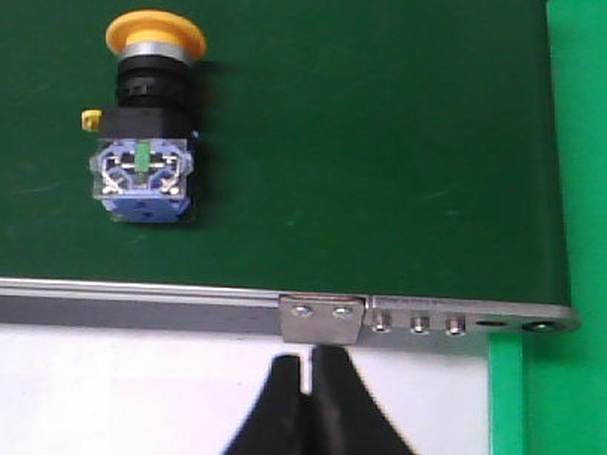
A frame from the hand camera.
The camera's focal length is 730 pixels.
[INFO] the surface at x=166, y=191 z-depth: 26.6 centimetres
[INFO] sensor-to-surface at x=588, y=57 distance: 39.1 centimetres
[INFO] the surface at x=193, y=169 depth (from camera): 27.5 centimetres
